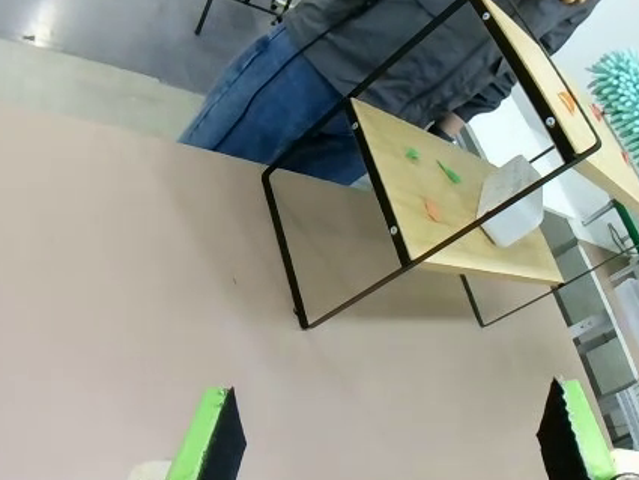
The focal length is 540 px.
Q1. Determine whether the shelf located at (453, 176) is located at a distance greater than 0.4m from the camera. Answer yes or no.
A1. Yes.

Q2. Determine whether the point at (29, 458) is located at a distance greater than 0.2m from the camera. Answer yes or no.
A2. Yes.

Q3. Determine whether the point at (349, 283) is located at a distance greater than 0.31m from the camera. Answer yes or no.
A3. Yes.

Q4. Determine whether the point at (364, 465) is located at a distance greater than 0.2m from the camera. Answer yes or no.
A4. Yes.

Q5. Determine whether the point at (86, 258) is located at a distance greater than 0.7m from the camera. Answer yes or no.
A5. No.

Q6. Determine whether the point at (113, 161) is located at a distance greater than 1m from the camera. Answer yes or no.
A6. No.

